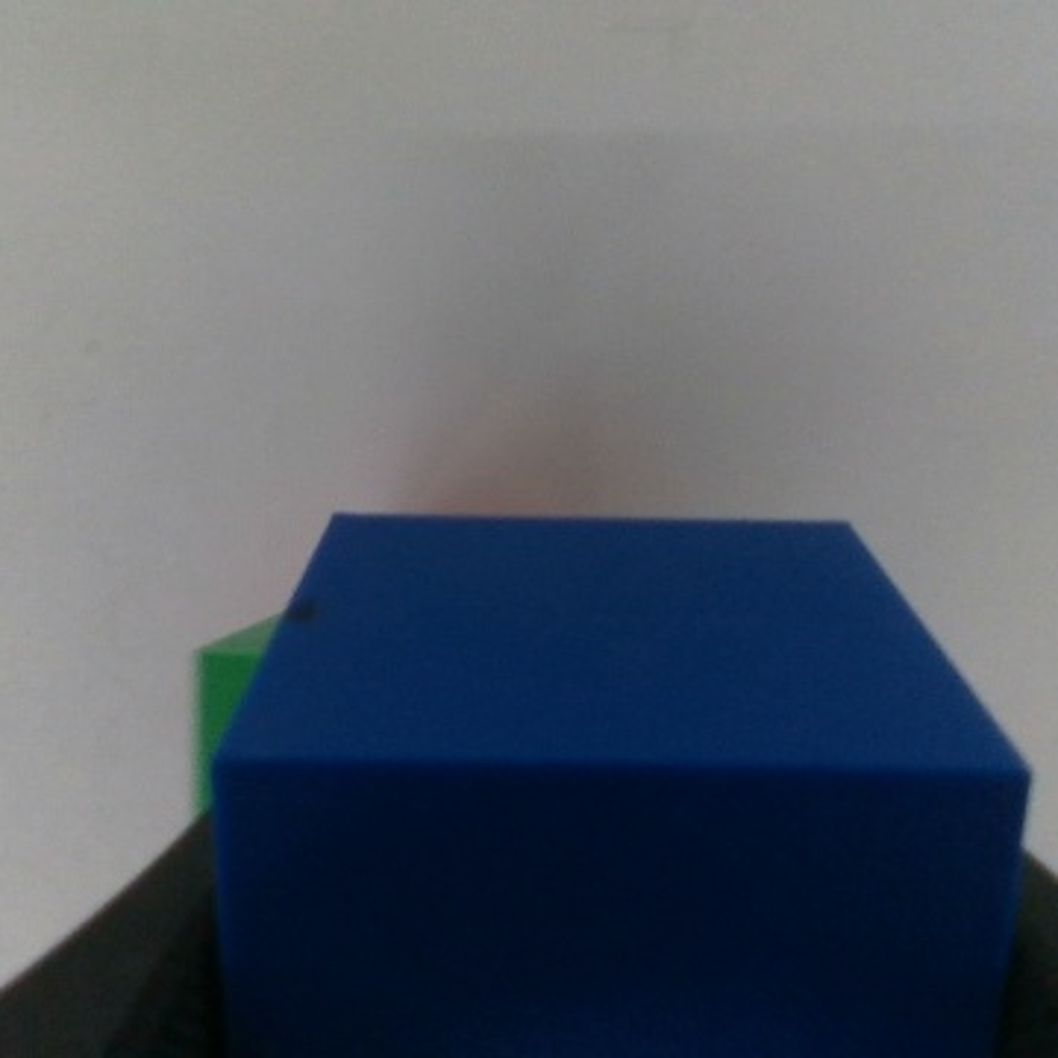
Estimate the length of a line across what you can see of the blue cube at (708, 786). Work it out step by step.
Real size ≈ 5.7 cm
Opposite edges: (216, 786), (1027, 786)
Size in pixels = 1027 - 216 = 811 px
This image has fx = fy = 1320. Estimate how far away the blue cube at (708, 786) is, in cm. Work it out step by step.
Depth = focal length * real size / size in pixels = 1320 * 5.7 / 811 = 9.3 cm
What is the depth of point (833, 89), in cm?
27.2
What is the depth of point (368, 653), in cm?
10.7
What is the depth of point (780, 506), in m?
0.276
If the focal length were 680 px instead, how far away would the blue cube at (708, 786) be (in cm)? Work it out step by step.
Depth = focal length * real size / size in pixels = 680 * 5.7 / 811 = 4.8 cm
